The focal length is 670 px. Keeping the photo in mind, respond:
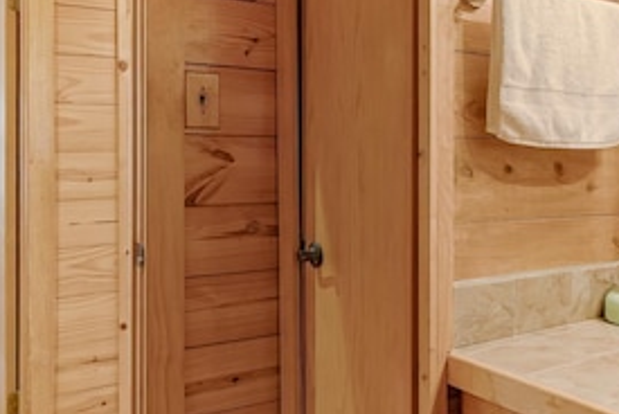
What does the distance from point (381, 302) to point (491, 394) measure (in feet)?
1.17

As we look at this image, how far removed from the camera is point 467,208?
134 cm

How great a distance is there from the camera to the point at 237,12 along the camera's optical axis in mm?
1821

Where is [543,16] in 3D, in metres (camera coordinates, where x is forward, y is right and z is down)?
(1.30, 0.48, -0.39)

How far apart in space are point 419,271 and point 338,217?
375 millimetres

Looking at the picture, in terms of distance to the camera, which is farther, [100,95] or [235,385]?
[100,95]

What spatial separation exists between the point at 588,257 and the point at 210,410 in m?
1.05

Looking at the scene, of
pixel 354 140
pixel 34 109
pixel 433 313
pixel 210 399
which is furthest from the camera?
pixel 34 109

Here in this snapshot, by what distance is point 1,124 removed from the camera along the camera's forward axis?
8.91 feet

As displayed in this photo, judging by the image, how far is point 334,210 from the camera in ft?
5.56

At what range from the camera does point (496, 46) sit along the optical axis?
1281 millimetres

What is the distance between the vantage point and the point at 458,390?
52.0 inches

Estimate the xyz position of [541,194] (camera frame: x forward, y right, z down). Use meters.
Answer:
(1.43, 0.51, -0.03)

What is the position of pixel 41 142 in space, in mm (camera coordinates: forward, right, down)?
(2601, -919, -240)

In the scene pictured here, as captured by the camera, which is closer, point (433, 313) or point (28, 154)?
point (433, 313)

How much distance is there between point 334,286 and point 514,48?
74cm

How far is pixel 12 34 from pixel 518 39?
6.54ft

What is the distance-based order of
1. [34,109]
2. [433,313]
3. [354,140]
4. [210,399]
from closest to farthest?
[433,313] < [354,140] < [210,399] < [34,109]

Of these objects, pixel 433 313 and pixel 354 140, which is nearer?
pixel 433 313

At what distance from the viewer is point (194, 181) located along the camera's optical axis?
1817 millimetres

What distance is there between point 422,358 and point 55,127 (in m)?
1.80

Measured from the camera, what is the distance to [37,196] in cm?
261

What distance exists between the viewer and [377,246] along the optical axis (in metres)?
1.50
